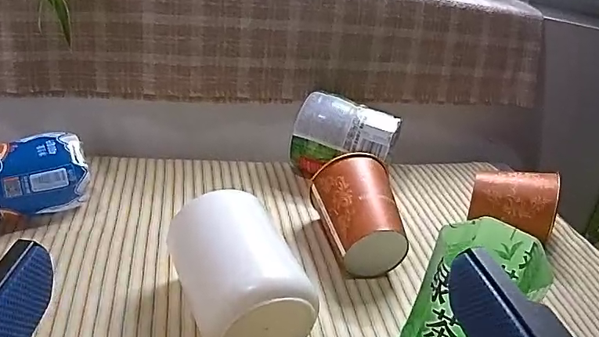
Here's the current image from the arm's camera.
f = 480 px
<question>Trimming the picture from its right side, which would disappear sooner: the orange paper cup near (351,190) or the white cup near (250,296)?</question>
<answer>the orange paper cup</answer>
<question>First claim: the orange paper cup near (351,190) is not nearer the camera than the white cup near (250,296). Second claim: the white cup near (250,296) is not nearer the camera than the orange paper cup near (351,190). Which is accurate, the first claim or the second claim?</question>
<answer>the first claim</answer>
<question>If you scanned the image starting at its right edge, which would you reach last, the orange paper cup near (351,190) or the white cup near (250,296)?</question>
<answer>the white cup</answer>
